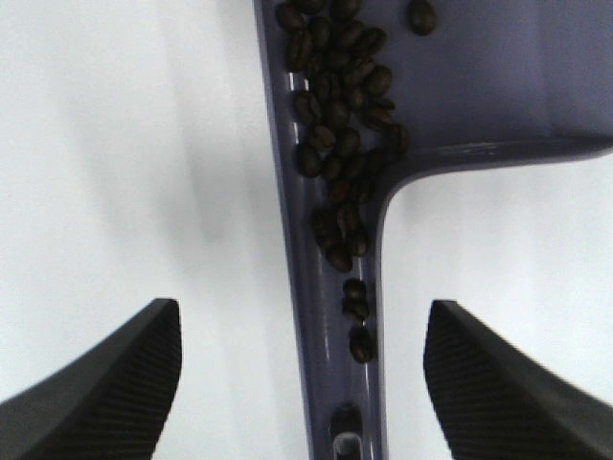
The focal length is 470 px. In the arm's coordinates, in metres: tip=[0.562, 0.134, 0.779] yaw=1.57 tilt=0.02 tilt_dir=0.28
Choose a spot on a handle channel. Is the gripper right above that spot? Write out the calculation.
Handle channel: pixel (326, 317)
Going straight down, the gripper lands at: (301, 245)
Offset right in the image ≈ 0.009 m
Offset up in the image ≈ -0.028 m
Image right, in the arm's axes = (cos(yaw), sin(yaw)) = (cos(1.57), sin(1.57)) = (0.001, 1.000)
Image up, in the arm's axes = (-sin(yaw), cos(yaw)) = (-1.000, 0.001)
Move = offset right * image right + offset up * image up = 0.009 * (0.001, 1.000) + (-0.028) * (-1.000, 0.001) = (0.028, 0.009) m
New position = tip + move = (0.562, 0.134) + (0.028, 0.009) = (0.590, 0.143) m
Length of the move = sqrt(0.028^2 + 0.009^2) = 0.029 m
Lined up (within 0.02 m)? 0.029 >= 0.02, so no
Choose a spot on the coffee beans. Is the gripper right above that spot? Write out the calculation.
Coffee beans: pixel (335, 126)
Going straight down, the gripper lands at: (301, 245)
Offset right in the image ≈ 0.010 m
Offset up in the image ≈ 0.043 m
Image right, in the arm's axes = (cos(yaw), sin(yaw)) = (cos(1.57), sin(1.57)) = (0.001, 1.000)
Image up, in the arm's axes = (-sin(yaw), cos(yaw)) = (-1.000, 0.001)
Move = offset right * image right + offset up * image up = 0.010 * (0.001, 1.000) + 0.043 * (-1.000, 0.001) = (-0.043, 0.010) m
New position = tip + move = (0.562, 0.134) + (-0.043, 0.010) = (0.519, 0.144) m
Length of the move = sqrt((-0.043)^2 + 0.010^2) = 0.044 m
Lined up (within 0.02 m)? 0.044 >= 0.02, so no
